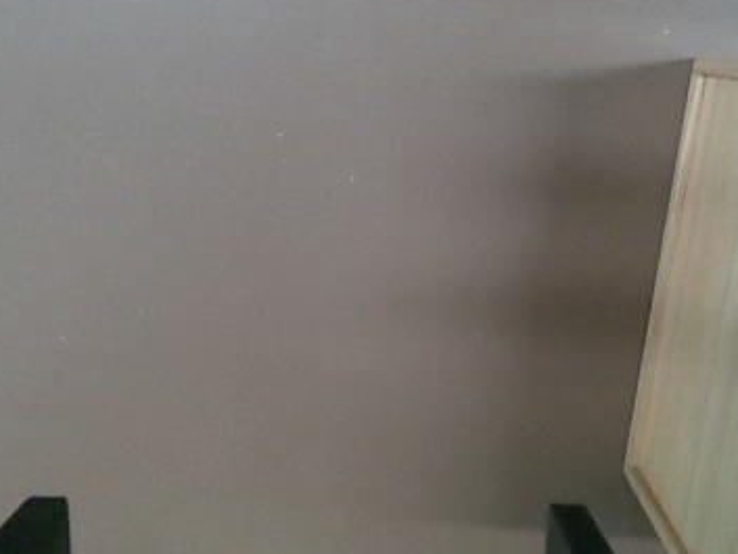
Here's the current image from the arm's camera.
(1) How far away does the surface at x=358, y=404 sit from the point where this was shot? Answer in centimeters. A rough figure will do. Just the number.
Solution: 70
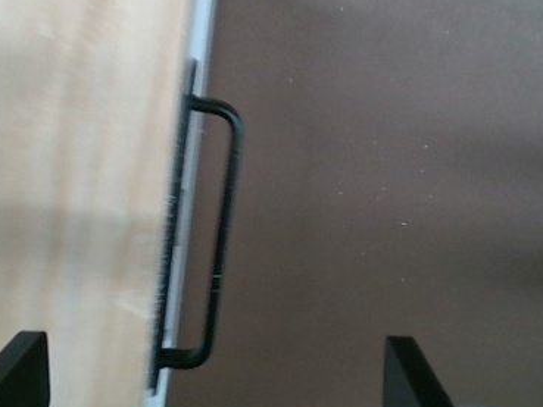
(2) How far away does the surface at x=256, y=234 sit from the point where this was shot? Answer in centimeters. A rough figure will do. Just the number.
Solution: 50
